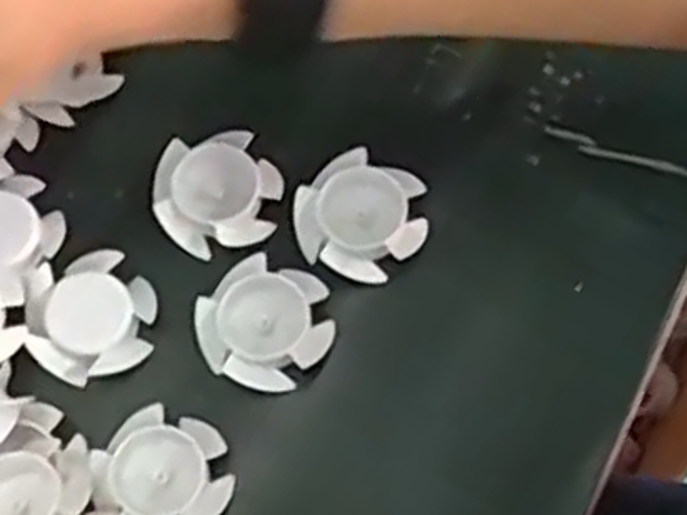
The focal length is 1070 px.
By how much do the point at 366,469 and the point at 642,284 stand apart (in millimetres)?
106

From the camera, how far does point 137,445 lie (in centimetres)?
31.1

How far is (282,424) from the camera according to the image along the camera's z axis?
325mm

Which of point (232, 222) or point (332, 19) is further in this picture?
point (232, 222)

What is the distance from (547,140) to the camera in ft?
1.200

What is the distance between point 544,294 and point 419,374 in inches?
1.87

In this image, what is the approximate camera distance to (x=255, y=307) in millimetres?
331

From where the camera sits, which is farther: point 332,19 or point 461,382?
point 461,382

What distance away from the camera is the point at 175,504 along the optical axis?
0.308 metres

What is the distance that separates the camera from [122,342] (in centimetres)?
32.6

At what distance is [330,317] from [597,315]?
83 mm

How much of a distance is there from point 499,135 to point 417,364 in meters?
0.085

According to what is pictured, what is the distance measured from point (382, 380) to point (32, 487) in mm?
110

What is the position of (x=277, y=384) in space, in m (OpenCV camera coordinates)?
(-0.021, 0.039, 0.328)

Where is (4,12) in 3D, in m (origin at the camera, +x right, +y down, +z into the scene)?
(-0.077, -0.055, 0.243)

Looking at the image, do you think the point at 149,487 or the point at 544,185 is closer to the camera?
the point at 149,487

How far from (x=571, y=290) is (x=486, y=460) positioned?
6.1 centimetres

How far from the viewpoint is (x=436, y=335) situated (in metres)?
0.336

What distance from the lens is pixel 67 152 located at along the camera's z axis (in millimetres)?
357

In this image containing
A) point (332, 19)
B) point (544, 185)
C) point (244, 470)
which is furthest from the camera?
point (544, 185)

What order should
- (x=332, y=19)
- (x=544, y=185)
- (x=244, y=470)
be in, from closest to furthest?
1. (x=332, y=19)
2. (x=244, y=470)
3. (x=544, y=185)

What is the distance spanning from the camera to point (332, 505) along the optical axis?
0.322m

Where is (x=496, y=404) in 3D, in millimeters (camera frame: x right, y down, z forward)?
(47, 46, 331)
